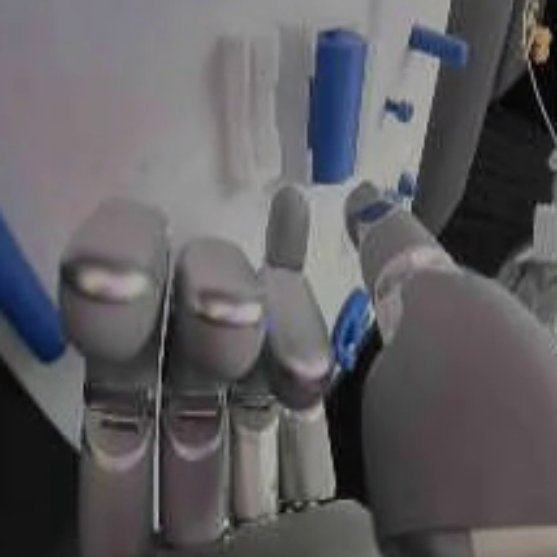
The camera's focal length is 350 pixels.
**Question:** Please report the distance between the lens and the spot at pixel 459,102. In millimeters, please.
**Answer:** 422 millimeters

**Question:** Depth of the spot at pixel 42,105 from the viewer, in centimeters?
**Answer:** 8.7 centimeters

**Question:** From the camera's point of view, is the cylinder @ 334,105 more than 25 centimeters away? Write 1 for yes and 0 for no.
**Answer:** 0

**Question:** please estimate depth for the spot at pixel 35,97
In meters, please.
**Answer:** 0.084 meters

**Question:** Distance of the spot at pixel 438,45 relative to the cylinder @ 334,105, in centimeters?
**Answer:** 12.4 centimeters

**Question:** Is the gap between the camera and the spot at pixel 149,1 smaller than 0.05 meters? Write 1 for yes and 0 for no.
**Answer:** 0

